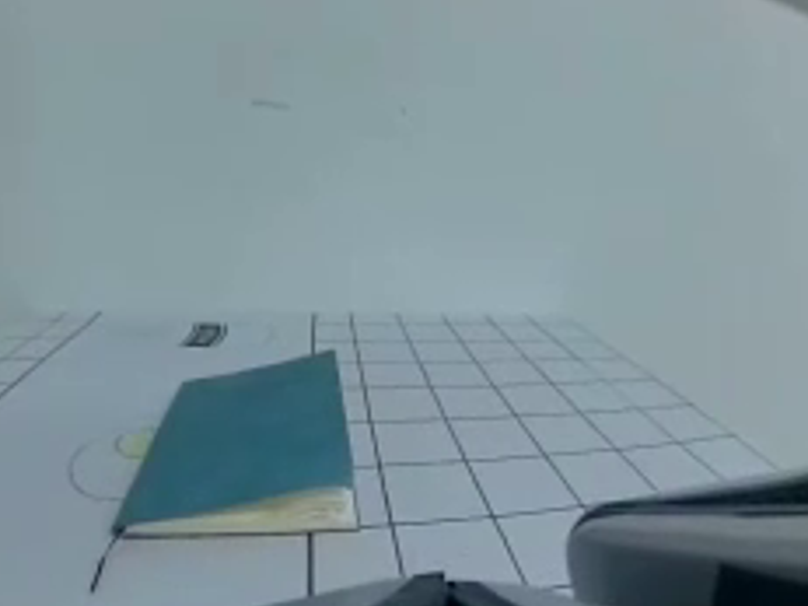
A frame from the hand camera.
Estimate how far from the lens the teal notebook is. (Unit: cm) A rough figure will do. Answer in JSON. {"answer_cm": 34}
